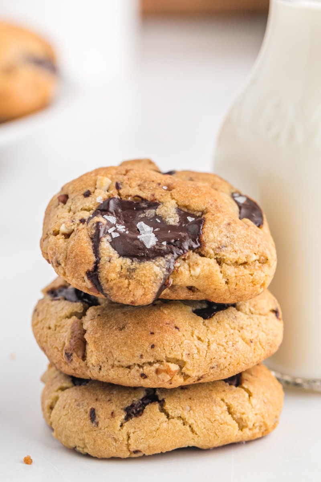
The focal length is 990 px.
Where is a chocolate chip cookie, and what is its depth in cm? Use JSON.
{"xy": [153, 338], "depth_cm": 31.0}
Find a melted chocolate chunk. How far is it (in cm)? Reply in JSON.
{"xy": [143, 233], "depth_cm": 30.6}
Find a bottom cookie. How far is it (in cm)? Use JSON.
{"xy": [159, 412], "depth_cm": 31.9}
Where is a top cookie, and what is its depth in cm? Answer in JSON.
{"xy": [158, 236], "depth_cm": 30.5}
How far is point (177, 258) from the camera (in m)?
0.30
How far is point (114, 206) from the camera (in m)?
0.32
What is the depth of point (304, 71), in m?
0.35
